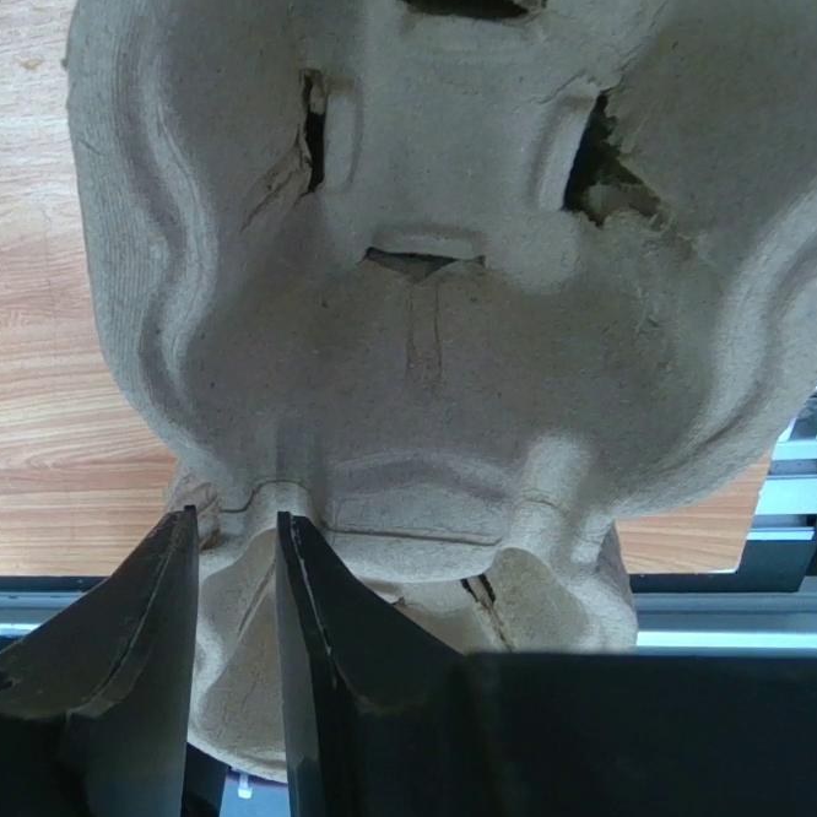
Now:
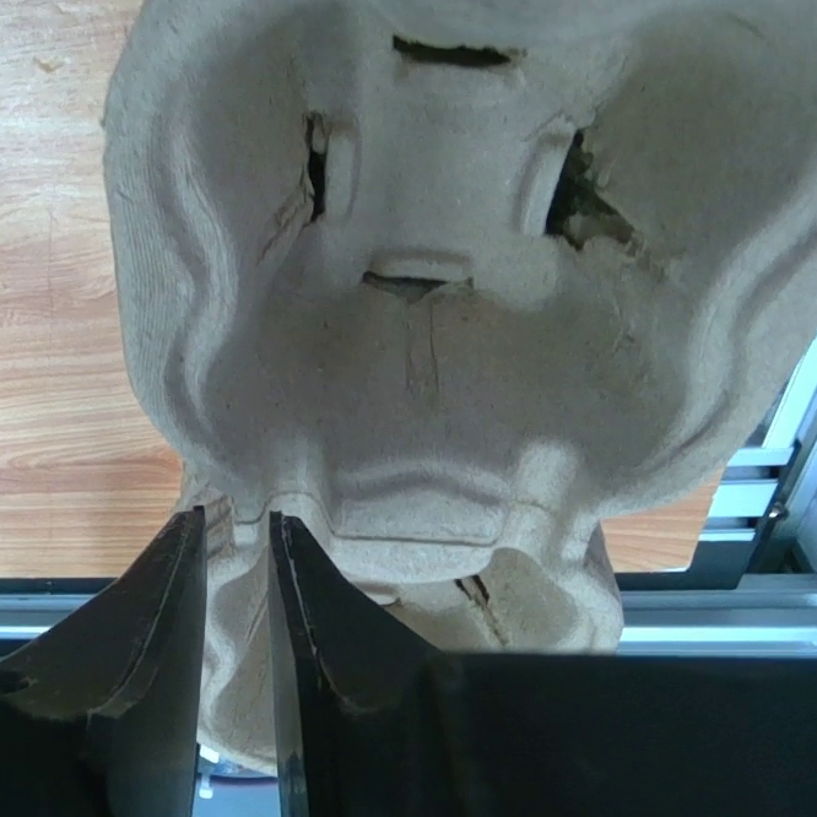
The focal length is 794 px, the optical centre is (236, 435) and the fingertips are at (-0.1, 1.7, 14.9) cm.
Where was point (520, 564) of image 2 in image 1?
[529, 566]
